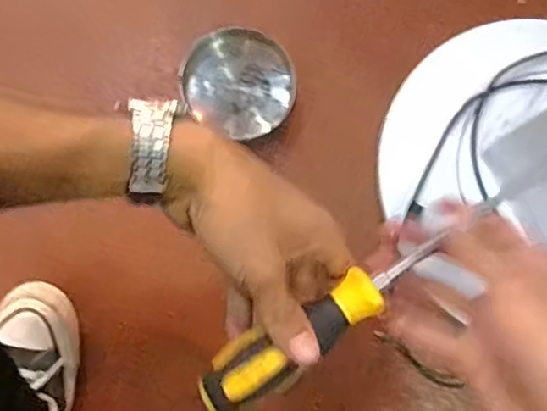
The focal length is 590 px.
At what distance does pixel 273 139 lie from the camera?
610 mm

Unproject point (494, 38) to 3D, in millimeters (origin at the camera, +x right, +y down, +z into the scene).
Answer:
(231, -176, 607)

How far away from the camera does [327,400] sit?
2.087ft

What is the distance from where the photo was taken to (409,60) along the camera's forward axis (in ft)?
2.18

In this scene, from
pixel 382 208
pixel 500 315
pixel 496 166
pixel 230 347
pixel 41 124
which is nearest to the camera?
pixel 41 124

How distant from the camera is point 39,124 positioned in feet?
0.85

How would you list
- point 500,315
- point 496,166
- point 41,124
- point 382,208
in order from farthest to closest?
point 382,208 → point 496,166 → point 500,315 → point 41,124

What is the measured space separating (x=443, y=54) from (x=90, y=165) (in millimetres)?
469

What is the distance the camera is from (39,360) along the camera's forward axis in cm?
57.0

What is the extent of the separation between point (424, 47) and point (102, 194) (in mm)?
498

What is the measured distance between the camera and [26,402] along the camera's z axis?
0.46m

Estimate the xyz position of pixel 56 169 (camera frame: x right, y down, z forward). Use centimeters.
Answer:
(-10.1, -1.7, 27.1)

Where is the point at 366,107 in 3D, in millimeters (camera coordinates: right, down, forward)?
(102, -111, 649)

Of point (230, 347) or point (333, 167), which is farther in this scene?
point (333, 167)

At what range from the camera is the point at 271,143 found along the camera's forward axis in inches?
23.86

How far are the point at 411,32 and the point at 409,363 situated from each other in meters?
0.36

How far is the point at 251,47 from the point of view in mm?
623

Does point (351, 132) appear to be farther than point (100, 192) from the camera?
Yes

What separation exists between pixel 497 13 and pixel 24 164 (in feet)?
1.94

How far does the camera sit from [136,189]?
0.29 metres

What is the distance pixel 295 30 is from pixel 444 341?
0.43m

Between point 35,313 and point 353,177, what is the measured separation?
0.34 meters

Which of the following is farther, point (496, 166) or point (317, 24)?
point (317, 24)
